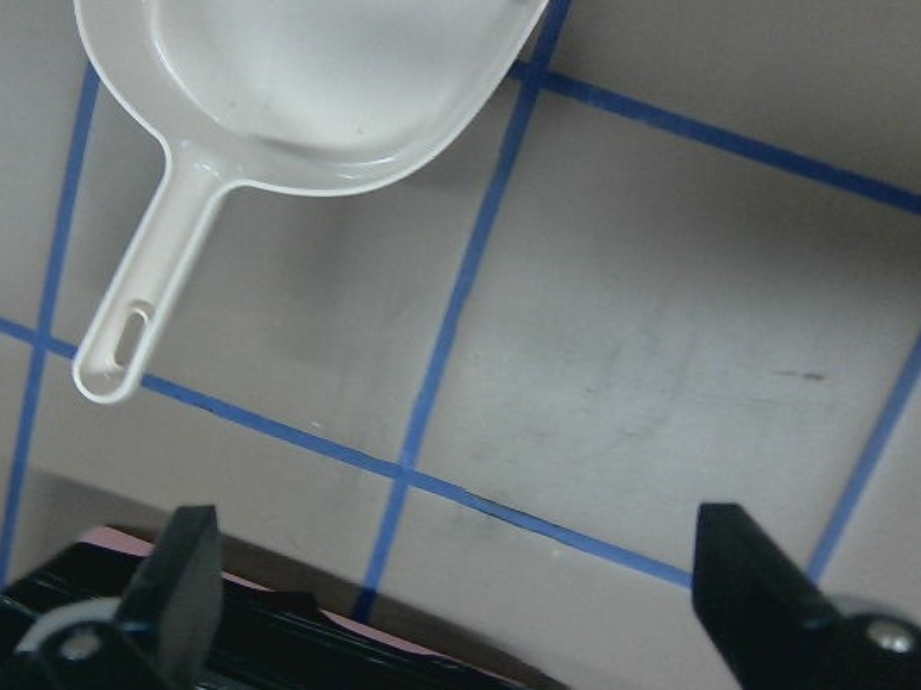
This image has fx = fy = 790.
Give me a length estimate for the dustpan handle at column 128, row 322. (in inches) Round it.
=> 5 inches
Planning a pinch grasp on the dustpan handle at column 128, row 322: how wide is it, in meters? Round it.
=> 0.03 meters
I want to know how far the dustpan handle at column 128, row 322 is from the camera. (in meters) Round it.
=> 0.40 meters
